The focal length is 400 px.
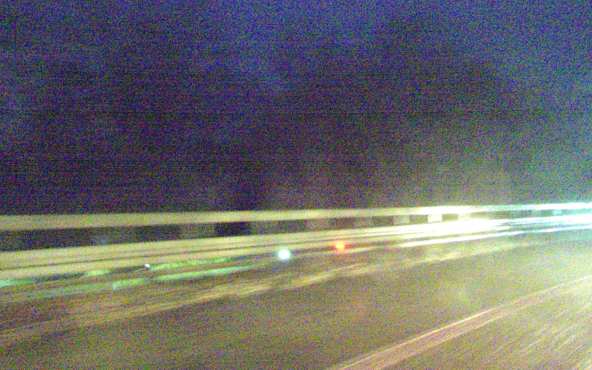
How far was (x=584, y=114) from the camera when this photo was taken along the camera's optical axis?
138 ft

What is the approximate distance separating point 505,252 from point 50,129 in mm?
12316

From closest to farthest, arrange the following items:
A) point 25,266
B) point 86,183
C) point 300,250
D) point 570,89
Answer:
point 300,250
point 86,183
point 25,266
point 570,89

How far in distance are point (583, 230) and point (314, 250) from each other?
12071 mm

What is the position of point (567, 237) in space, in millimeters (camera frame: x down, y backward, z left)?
(1556, -12654, -8351)

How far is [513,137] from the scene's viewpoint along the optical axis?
46.1 m

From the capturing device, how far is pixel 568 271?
7719 mm

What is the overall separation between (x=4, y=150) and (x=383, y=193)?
48.0m

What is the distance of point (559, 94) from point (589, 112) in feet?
12.7

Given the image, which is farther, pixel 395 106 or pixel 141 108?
pixel 141 108

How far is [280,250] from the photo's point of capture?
760cm

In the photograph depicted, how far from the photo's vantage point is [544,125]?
1635 inches

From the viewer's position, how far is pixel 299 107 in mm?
14666

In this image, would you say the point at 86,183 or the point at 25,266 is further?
the point at 25,266

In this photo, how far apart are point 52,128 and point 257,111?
887cm

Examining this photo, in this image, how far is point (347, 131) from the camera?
16062mm

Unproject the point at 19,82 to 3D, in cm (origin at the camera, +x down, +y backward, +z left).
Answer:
(-242, -938, 677)

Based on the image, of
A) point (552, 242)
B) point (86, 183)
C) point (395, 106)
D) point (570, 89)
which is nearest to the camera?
point (552, 242)

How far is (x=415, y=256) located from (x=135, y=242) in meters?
5.73

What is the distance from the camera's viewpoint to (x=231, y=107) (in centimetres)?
2066

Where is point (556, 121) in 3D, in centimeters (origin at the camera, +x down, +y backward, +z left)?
(-621, -4179, -2637)

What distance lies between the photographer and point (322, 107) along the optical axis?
16.6 m
